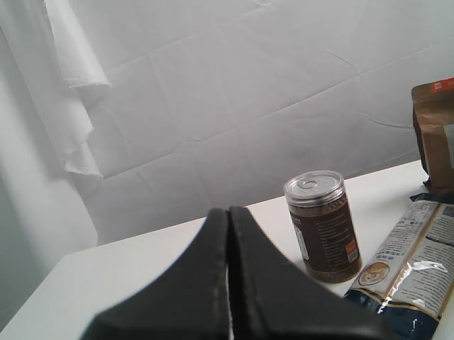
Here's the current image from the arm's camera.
How far does the TCP still need to travel forward to reach the level of the brown paper bag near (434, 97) in m? Roughly is fine.
about 0.26 m

Relative to my gripper, is the brown paper bag on the left or the right?
right

